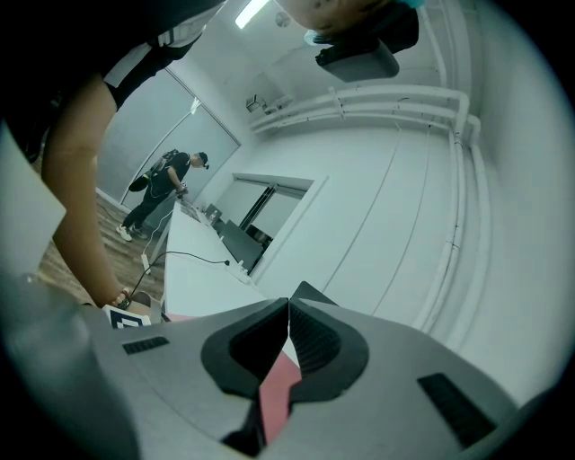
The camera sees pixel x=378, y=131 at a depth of 116.1 cm.
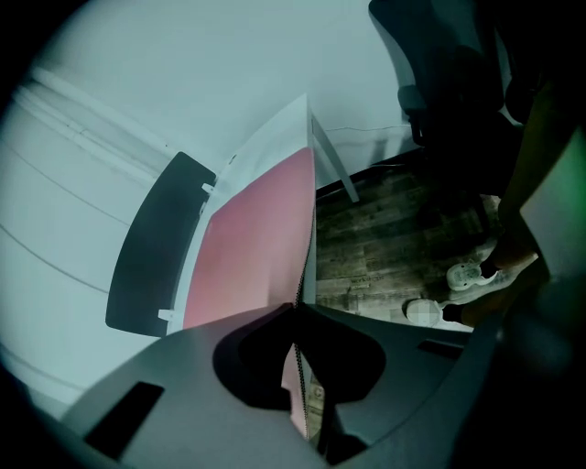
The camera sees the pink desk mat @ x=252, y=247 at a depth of 19.7 cm.
